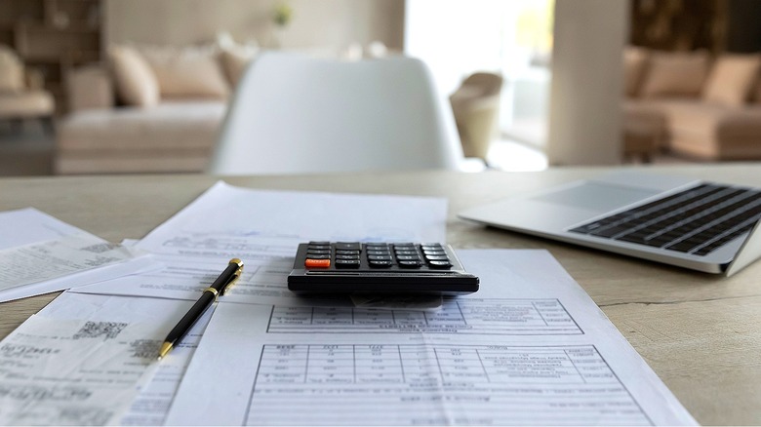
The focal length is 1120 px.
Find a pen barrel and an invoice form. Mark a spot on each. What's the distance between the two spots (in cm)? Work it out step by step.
Pen barrel: at (191, 317), depth ≈ 77.2 cm
Invoice form: at (266, 238), depth ≈ 99.9 cm
Difference in the image plane ≈ 5.7 cm
Depth difference = 99.9 − 77.2 = 22.7 cm
Distance = √(difference in the image plane² + depth difference²) = √(5.7² + 22.7²) = 23.4 cm
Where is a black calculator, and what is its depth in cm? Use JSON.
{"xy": [380, 269], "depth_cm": 82.7}
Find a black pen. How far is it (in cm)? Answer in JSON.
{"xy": [203, 304], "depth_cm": 79.0}
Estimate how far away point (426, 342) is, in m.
0.757
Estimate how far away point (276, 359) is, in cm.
72.9
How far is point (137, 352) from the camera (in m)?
0.737
